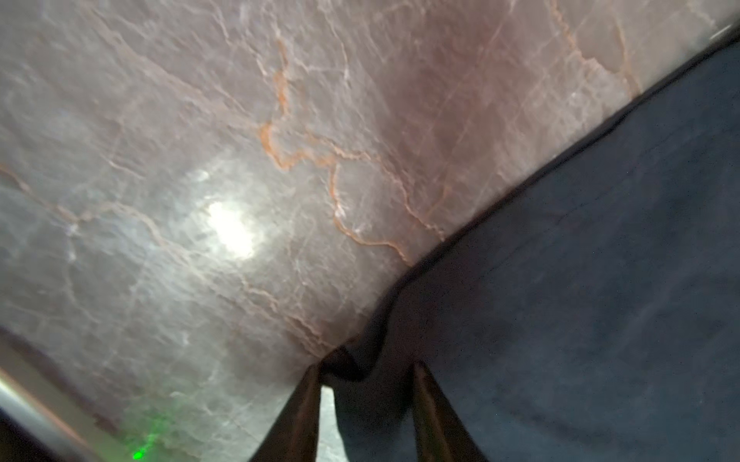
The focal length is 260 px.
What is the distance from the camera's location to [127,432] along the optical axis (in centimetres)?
9.0

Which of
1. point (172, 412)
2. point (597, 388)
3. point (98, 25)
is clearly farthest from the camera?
point (597, 388)

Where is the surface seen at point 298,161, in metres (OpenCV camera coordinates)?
(-0.021, -0.020, 0.081)

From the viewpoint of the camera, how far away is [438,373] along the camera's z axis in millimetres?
100

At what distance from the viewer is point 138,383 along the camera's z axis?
0.286ft

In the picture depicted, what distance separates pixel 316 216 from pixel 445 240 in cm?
4.6

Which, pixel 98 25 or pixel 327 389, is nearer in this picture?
pixel 98 25

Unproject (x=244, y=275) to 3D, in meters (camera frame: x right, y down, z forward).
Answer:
(-0.040, 0.014, 0.085)

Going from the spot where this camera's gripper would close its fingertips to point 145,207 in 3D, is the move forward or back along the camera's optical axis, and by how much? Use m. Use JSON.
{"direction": "back", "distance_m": 0.017}

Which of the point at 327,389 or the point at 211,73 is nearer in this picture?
the point at 211,73

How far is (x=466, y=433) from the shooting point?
64 mm

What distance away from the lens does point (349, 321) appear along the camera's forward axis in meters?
0.094

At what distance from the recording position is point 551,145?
3.66 inches

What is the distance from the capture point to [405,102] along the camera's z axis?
0.083 metres

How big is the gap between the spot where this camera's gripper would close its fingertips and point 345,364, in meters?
0.009

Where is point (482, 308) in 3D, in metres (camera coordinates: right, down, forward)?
(0.044, 0.028, 0.098)

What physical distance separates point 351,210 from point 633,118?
107 mm

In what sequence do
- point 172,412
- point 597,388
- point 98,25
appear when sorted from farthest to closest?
point 597,388 → point 172,412 → point 98,25

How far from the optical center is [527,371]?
10.6 cm

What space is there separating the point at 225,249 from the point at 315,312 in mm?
35

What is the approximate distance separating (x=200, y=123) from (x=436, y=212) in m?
0.078

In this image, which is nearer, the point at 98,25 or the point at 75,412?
the point at 98,25

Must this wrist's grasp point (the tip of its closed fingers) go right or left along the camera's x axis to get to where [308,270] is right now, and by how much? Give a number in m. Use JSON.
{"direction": "left", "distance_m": 0.019}

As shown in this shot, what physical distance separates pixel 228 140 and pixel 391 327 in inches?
3.04

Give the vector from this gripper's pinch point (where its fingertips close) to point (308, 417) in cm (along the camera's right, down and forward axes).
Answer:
(-1.6, -0.2, -2.2)

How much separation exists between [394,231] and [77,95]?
9.6 cm

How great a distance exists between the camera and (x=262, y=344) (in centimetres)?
9.1
